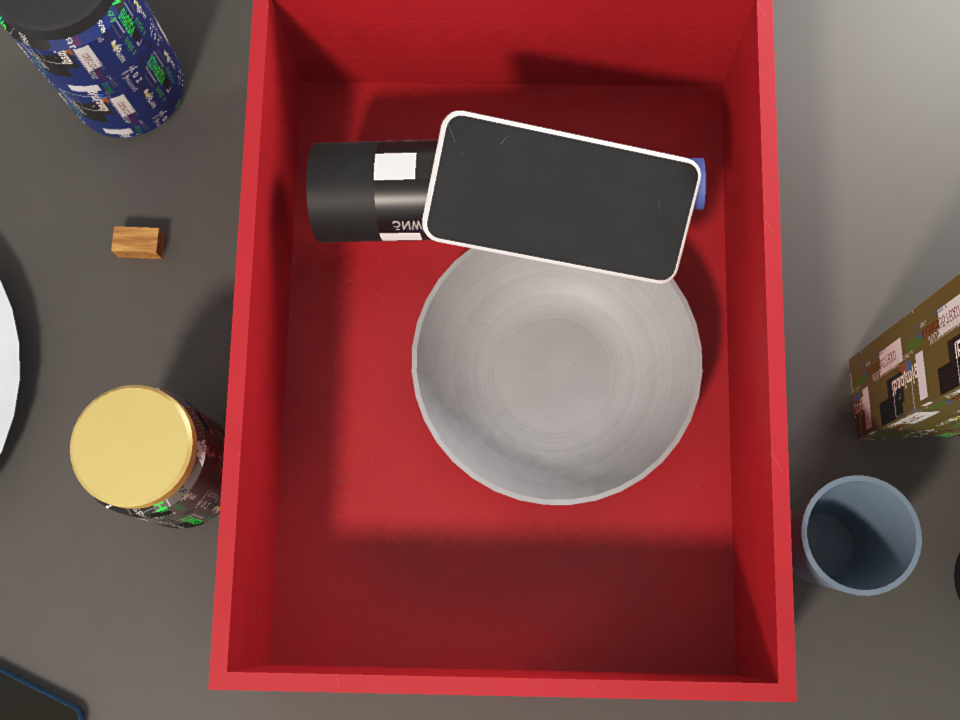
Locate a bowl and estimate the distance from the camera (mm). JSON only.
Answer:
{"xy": [554, 375], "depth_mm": 769}

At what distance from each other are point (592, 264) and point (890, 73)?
279mm

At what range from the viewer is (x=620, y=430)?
0.76m

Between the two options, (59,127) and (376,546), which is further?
(59,127)

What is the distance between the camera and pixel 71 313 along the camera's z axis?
2.596 feet

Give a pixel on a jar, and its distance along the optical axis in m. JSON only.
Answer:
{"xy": [150, 456], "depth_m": 0.651}

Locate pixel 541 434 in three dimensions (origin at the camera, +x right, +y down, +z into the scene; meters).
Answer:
(0.039, 0.047, 0.761)

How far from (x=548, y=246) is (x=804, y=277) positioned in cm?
19.6

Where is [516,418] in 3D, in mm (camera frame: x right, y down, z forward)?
(23, 37, 764)

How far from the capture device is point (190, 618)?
74.8cm

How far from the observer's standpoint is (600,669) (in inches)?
28.89

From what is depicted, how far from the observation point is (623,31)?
74.2cm

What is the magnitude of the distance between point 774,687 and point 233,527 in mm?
291

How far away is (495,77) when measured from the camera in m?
0.81

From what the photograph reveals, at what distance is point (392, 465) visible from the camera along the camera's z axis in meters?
0.76

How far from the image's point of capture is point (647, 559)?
74.7 cm

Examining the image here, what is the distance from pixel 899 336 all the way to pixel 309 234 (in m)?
0.37

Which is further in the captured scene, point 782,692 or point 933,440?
point 933,440

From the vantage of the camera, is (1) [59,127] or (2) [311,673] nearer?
(2) [311,673]
